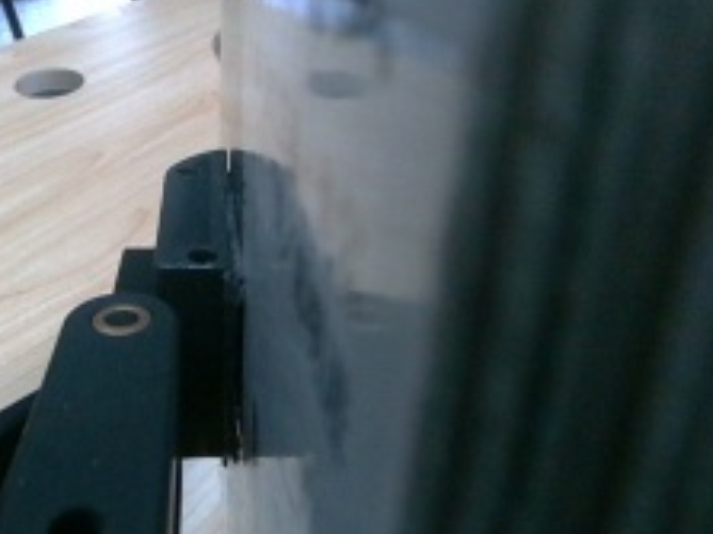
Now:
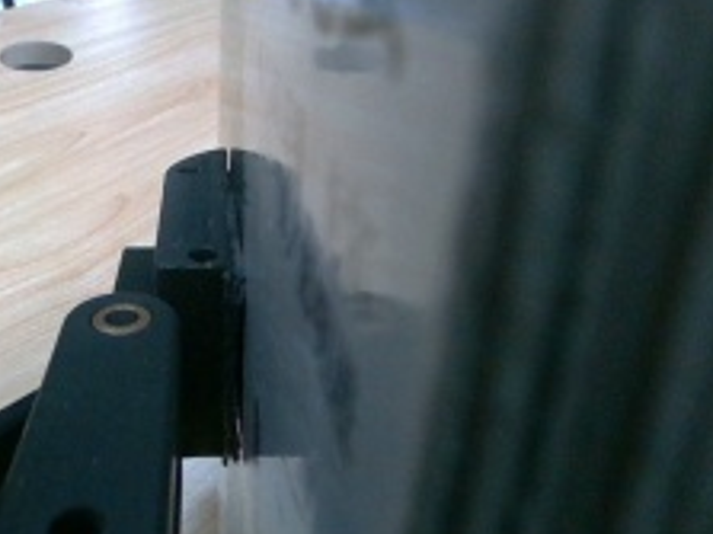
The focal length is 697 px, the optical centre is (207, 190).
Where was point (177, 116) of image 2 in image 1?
[188, 130]
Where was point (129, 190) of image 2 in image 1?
[147, 203]
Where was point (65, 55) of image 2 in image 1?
[77, 81]
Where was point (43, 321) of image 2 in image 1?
hidden
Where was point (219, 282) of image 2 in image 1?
on the gripper
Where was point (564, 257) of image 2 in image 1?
on the gripper
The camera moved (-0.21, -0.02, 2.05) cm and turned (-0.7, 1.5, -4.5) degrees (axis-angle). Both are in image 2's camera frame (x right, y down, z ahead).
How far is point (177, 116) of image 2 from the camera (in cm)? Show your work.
In image 1: (188, 130)
Lens distortion: small
Corrected for the turn = (188, 130) rotated by (0.7, -1.5, 4.5) degrees = (175, 119)
Parallax in y = 119 - 116 = 3 px, too small to triangulate
Depth ~ 42.1 cm
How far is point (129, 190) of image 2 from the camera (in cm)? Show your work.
In image 1: (147, 203)
Lens distortion: small
Corrected for the turn = (147, 203) rotated by (0.7, -1.5, 4.5) degrees = (128, 189)
Parallax in x = 128 - 129 = -1 px, too small to triangulate
Depth ~ 35.3 cm
